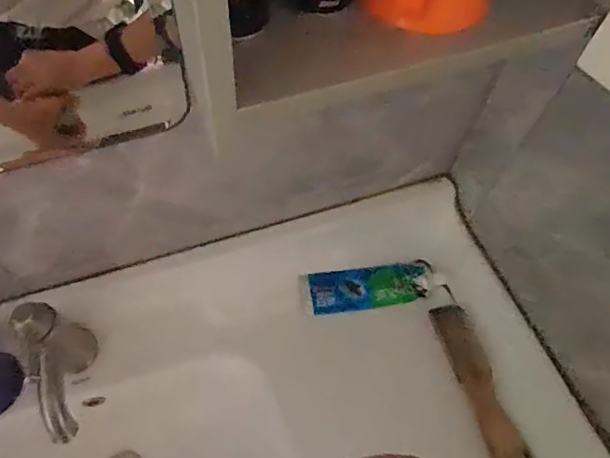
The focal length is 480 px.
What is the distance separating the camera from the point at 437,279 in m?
0.69

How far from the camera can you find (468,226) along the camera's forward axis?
2.241 feet

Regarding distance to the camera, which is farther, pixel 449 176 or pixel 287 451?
pixel 449 176

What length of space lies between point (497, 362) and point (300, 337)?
0.826 feet

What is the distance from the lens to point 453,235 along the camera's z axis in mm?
692

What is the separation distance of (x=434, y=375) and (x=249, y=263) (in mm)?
278

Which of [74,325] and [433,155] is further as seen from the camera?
[433,155]

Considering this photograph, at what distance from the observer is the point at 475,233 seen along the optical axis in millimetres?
677

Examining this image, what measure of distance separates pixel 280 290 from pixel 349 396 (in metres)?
0.16

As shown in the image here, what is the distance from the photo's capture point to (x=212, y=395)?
2.131 ft

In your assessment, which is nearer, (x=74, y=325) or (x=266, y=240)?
(x=74, y=325)

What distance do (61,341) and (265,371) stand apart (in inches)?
10.43

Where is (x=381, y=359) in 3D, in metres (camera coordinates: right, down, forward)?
(0.098, 0.173, 0.660)

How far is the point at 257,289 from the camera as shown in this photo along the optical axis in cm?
65.9

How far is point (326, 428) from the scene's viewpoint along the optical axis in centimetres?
63.6

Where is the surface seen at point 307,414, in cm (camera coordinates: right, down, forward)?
(0.1, 24.3, 64.0)

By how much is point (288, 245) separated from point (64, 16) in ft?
1.64

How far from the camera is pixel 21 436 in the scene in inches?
24.07

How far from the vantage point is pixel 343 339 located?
2.198ft

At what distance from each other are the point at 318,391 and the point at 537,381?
26.3cm

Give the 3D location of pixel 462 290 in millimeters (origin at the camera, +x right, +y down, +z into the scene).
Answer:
(210, 83, 686)
